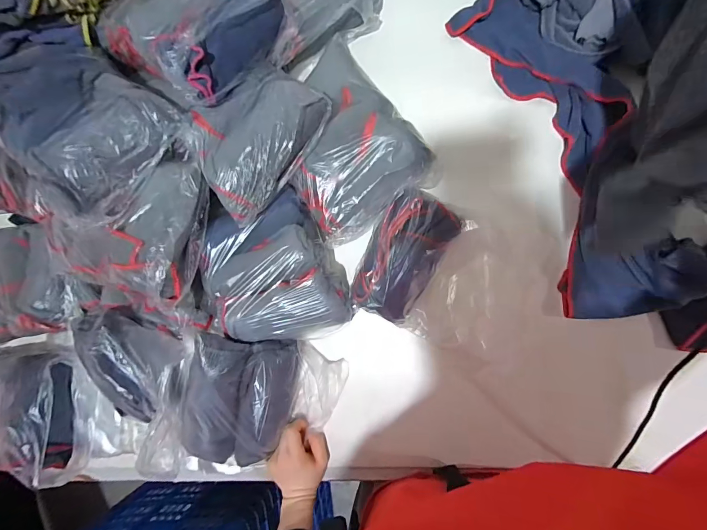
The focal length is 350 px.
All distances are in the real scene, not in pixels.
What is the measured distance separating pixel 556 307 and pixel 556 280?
0.128 feet

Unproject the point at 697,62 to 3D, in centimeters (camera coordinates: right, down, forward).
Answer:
(25.6, -15.1, 26.1)

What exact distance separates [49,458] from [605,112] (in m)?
0.941

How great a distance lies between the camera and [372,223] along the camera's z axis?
47.6 cm

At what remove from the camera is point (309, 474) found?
1.661ft

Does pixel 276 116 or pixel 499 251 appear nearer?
pixel 276 116

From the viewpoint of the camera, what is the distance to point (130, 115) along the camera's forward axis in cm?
40.0

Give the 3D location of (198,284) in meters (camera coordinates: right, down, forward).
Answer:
(-0.218, 0.027, 0.493)

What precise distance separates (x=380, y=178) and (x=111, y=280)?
0.359 m

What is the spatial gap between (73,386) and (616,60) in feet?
2.941

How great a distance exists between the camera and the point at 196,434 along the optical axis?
484 mm

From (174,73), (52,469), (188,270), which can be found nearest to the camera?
(174,73)

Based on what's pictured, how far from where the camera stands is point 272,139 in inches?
16.46

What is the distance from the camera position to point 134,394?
46.8 centimetres

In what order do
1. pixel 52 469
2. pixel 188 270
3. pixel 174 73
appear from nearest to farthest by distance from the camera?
pixel 174 73, pixel 188 270, pixel 52 469

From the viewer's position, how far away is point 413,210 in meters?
0.459

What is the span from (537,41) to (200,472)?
0.770 metres

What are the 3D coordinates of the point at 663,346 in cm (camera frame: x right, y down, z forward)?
(40.7, 10.7, 45.9)

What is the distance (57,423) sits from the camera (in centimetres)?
54.9

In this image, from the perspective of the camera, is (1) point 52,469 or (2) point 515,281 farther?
(1) point 52,469

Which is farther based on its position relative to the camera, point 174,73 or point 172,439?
point 172,439

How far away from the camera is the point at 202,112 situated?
1.414 feet

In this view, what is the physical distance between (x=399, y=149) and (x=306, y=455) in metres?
0.447
